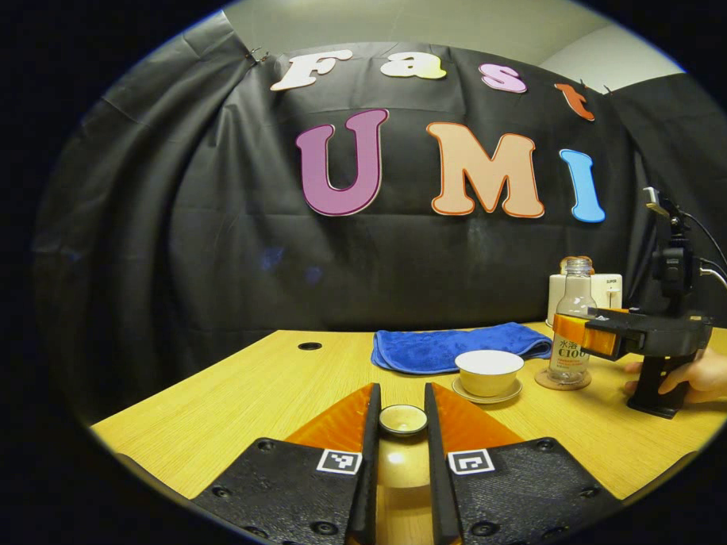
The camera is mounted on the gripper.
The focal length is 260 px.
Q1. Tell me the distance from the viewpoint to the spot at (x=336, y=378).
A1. Roughly 361 mm.

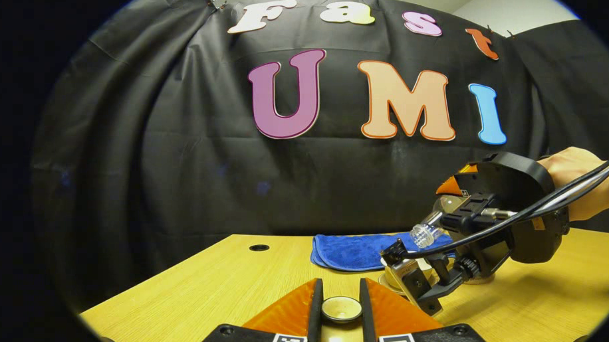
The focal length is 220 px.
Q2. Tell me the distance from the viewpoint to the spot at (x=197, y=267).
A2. Roughly 352 mm.

